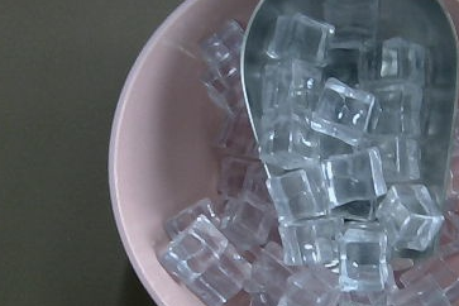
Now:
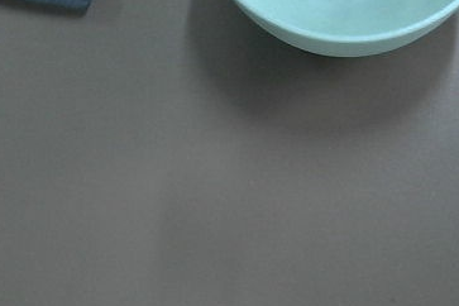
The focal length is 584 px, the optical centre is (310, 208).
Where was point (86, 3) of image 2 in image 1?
out of view
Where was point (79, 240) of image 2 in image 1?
out of view
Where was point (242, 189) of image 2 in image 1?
out of view
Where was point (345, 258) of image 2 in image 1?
out of view
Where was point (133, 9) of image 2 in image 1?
out of view
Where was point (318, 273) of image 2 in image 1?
out of view
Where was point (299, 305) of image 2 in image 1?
out of view
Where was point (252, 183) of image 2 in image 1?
out of view
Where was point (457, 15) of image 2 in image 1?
out of view
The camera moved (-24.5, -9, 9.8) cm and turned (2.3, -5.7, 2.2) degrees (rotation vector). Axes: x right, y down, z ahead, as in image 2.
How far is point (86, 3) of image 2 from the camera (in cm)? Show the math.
Same point in image 1: out of view, so can't triangulate
Depth ≈ 30.1 cm
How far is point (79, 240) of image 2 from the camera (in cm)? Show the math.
Same point in image 1: out of view, so can't triangulate
Depth ≈ 28.5 cm
